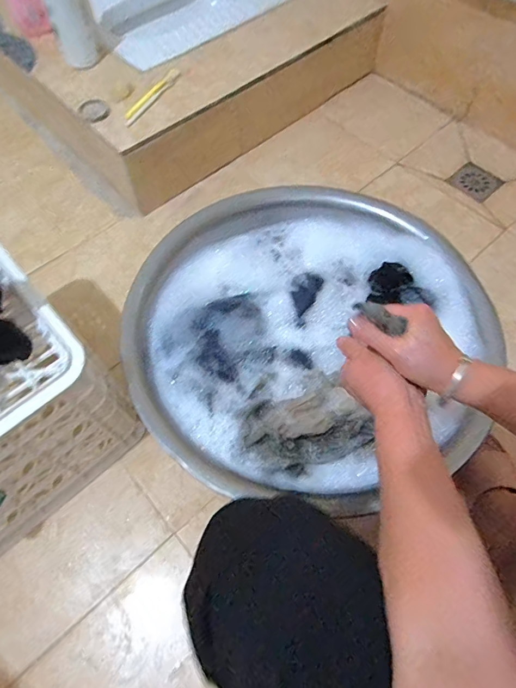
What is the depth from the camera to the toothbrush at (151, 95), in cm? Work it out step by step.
Opposite edges: (125, 118), (178, 70)
Real size parallel to the image plane ~ 15.3 cm
Size in the image = sqrt((178 - 125)**2 + (118 - 70)**2) = 72 px
Focal length ~ 400 px
Distance from the camera = focal length * real size / size in the image = 400 * 15.3 / 72 = 85.0 cm
